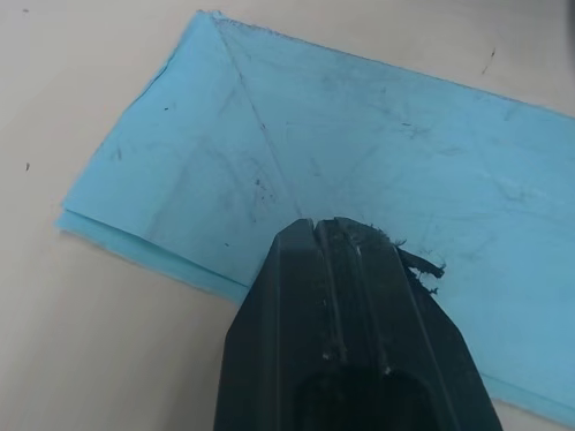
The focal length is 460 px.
Prompt: Let me know whether pixel 137,273 is farther from the camera than 2 in. Reply YES or NO.
Response: YES

Prompt: Let me know whether pixel 174,104 is farther from the camera than 2 in. Reply YES or NO.
Response: YES

Prompt: Let me know whether pixel 566,383 is farther from the camera than 5.4 in. Reply YES or NO.
Response: NO

Prompt: Let me know whether pixel 411,51 is farther from the camera than 8 in. Reply YES or NO.
Response: NO

Prompt: Let me know whether pixel 63,222 is farther from the camera than 5 in. Reply YES or NO.
Response: NO

Prompt: Let me know whether pixel 371,44 is farther from the camera than 2 in. Reply YES or NO.
Response: YES

Prompt: How far does pixel 257,16 lie from the point of view of this shot? I need it in inches.
Response: 5.2 in

